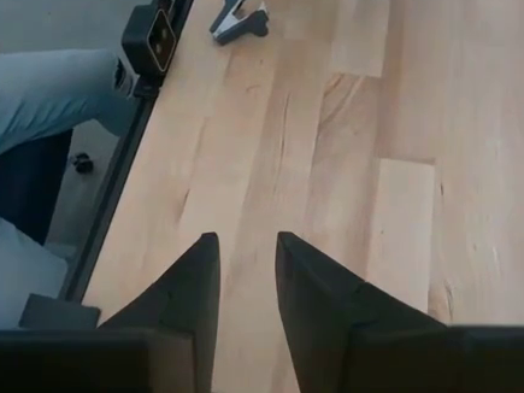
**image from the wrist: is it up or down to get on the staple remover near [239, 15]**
Up

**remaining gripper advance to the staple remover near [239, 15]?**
31.0 centimetres

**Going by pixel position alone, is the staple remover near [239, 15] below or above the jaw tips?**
Above

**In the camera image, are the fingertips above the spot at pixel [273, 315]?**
Yes

